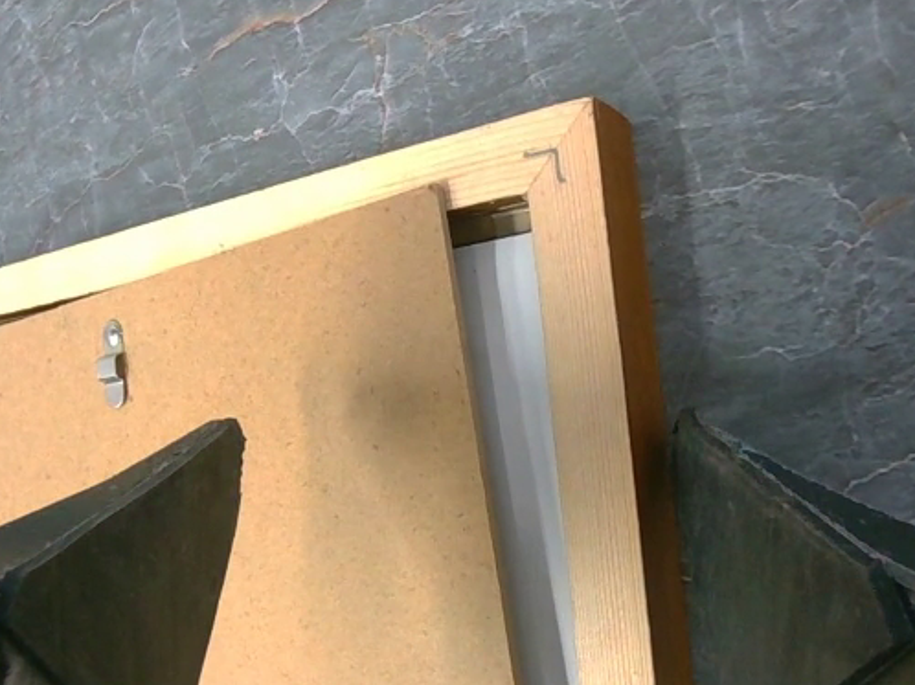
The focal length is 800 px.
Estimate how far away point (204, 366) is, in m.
0.197
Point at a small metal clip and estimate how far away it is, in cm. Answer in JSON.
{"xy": [114, 362], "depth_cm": 21.3}
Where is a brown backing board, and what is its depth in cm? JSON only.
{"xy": [293, 335], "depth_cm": 18.2}
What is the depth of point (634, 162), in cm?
15.8
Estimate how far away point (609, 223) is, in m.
0.147
